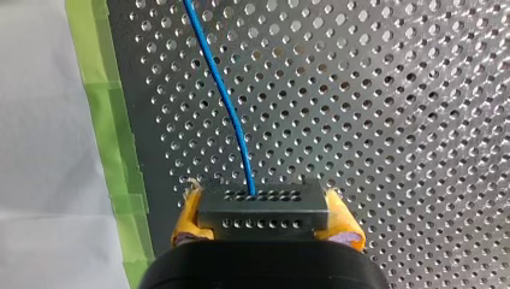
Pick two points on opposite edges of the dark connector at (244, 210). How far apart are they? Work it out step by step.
True span ≈ 4.2 cm
Edge pixels: (199, 210), (326, 210)
Apparent span = 326 - 199 = 127 px
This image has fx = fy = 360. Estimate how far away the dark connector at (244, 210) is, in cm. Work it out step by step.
Depth = focal length · true span / apparent span = 360 · 4.2 / 127 = 11.9 cm
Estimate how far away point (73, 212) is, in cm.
43.1
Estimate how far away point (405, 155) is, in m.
0.365
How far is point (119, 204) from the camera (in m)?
0.416
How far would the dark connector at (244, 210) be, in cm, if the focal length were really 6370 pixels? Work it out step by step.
Depth = focal length · true span / apparent span = 6370 · 4.2 / 127 = 210.7 cm
